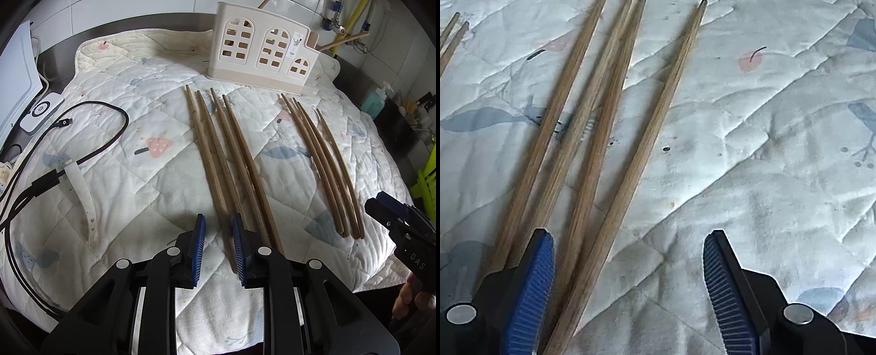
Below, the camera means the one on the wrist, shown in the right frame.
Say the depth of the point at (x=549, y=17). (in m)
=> The point at (x=549, y=17) sits about 0.264 m away.
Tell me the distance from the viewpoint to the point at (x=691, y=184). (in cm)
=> Its depth is about 17.1 cm.
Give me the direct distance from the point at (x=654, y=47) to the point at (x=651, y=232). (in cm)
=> They're about 12.4 cm apart.
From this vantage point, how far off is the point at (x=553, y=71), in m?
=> Close to 0.225 m.
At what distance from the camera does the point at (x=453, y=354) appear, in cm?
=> Its depth is about 6.4 cm.
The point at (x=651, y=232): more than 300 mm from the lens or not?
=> no
